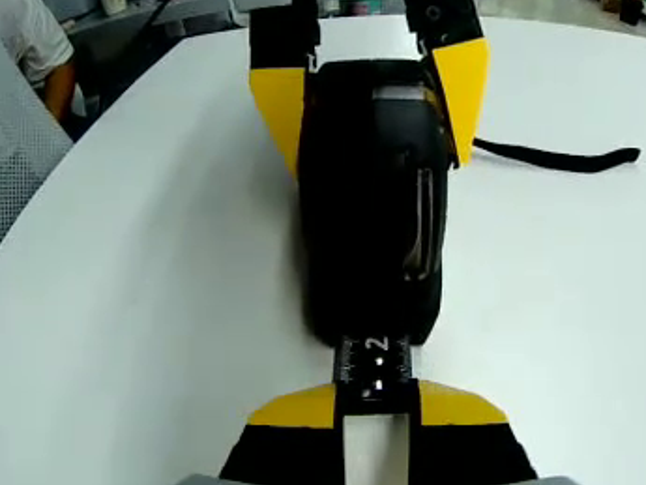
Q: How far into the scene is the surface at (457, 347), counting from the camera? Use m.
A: 0.137 meters.
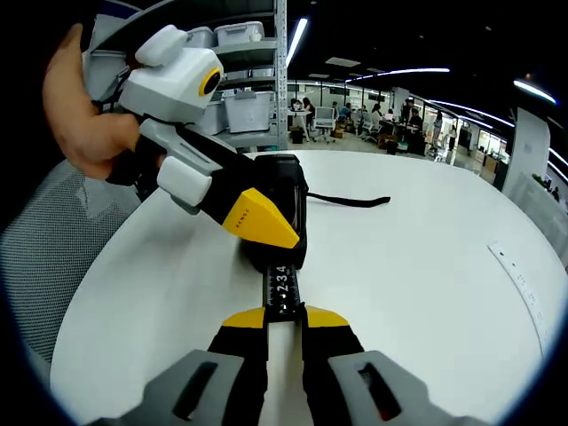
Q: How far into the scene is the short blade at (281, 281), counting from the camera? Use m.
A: 0.134 meters.
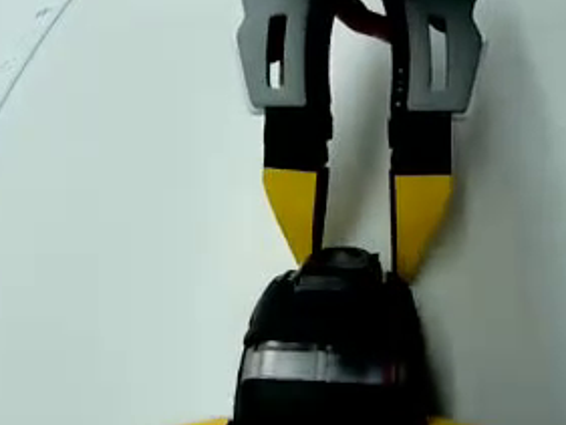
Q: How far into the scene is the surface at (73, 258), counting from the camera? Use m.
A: 0.215 meters.
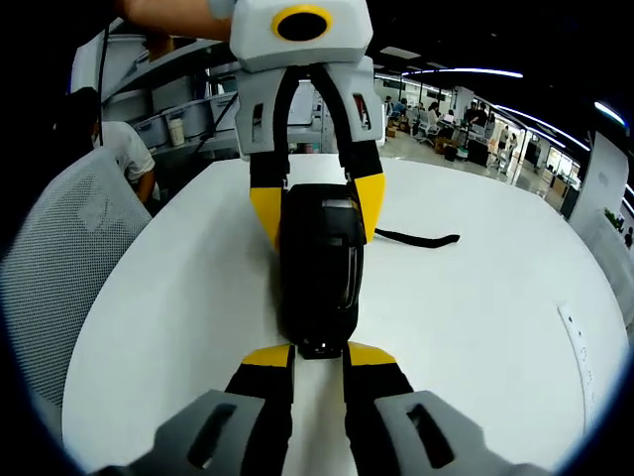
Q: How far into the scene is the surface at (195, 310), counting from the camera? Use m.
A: 0.142 meters.
